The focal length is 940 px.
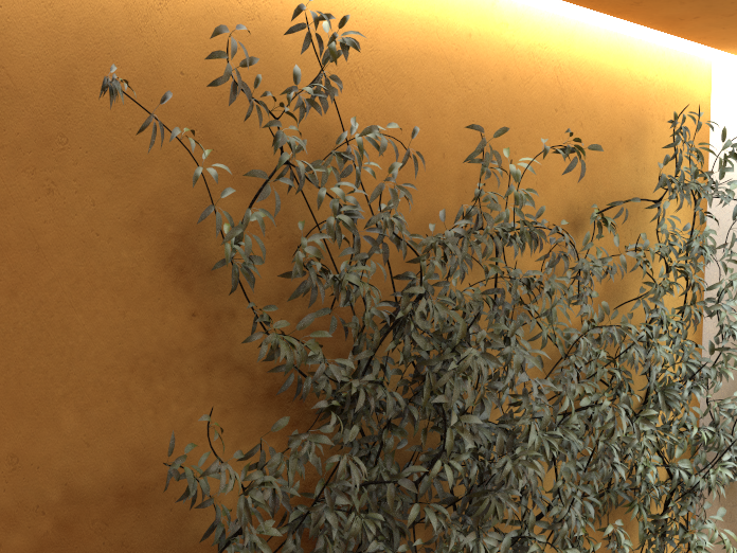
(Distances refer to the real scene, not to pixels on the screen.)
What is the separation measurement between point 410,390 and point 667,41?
21.9 ft

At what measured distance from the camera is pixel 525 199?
11.4 feet

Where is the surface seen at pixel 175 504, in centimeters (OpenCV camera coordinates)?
(-58, 69, 281)

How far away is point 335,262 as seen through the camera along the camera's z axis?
125 inches

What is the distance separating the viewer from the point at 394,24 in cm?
331

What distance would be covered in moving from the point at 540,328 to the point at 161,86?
5.97 feet

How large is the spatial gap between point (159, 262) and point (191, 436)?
542 millimetres

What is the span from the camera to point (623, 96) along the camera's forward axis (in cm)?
409

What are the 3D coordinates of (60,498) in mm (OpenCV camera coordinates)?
(-862, 621, 2600)

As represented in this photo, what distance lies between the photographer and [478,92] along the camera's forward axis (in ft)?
11.7

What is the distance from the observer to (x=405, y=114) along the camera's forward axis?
3.35 m

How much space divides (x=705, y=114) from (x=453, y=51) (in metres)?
1.60

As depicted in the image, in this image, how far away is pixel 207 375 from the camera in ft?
9.44

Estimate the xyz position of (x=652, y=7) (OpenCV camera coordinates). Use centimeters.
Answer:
(111, -105, 371)

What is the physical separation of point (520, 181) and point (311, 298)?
101 cm

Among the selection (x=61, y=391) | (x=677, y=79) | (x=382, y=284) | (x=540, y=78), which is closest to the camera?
(x=61, y=391)

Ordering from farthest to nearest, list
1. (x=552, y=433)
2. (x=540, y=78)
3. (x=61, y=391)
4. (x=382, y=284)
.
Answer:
(x=540, y=78), (x=382, y=284), (x=552, y=433), (x=61, y=391)

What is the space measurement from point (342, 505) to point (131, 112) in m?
1.47

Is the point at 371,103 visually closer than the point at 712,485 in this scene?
Yes

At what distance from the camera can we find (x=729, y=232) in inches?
160

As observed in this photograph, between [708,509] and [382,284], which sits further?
[708,509]

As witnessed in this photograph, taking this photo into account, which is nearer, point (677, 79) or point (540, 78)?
point (540, 78)

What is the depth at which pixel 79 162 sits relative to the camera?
263 centimetres
